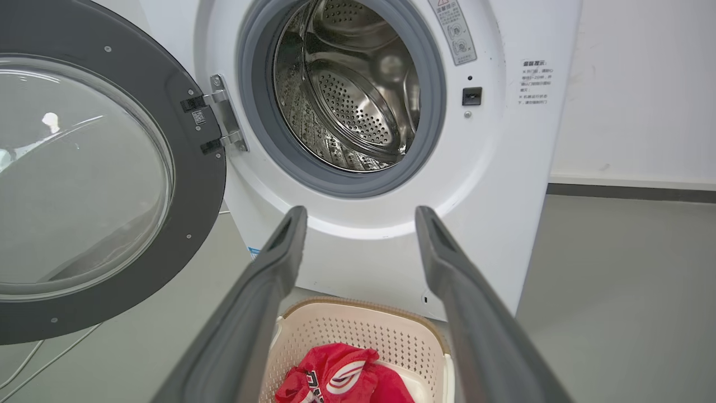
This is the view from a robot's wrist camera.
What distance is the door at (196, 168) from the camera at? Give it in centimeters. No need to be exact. 48
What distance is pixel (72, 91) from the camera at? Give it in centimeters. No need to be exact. 35
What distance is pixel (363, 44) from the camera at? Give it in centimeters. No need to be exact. 71
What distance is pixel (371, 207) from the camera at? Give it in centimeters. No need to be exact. 51
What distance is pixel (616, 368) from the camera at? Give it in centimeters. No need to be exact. 48
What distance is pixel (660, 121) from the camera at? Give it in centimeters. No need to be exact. 72
